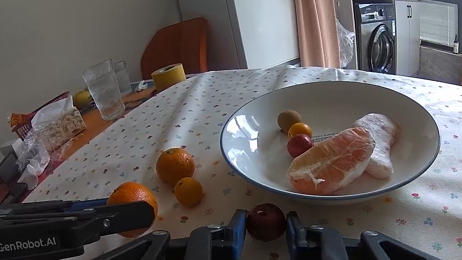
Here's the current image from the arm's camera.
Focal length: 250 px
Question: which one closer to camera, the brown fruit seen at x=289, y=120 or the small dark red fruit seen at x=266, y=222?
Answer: the small dark red fruit

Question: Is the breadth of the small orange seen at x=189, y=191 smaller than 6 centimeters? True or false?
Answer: True

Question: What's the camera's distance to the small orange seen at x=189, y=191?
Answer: Looks like 20.8 centimeters.

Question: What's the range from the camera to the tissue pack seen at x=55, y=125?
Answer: 40.0 centimeters.

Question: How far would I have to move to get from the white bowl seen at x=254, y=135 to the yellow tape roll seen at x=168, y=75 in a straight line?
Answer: Best guess: 37.5 centimeters.

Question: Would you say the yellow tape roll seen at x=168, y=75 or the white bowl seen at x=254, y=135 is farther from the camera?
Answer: The yellow tape roll, I'd say.

